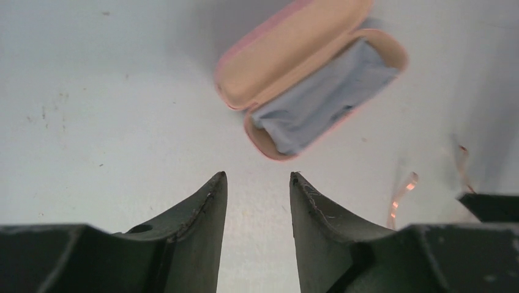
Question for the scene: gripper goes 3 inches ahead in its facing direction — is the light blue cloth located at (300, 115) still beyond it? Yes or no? yes
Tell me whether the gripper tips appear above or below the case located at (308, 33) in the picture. below
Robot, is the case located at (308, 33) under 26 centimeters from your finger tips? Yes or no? yes
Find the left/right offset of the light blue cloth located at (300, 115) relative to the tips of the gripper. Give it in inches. 1.5 inches right
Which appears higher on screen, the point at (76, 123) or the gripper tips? the point at (76, 123)
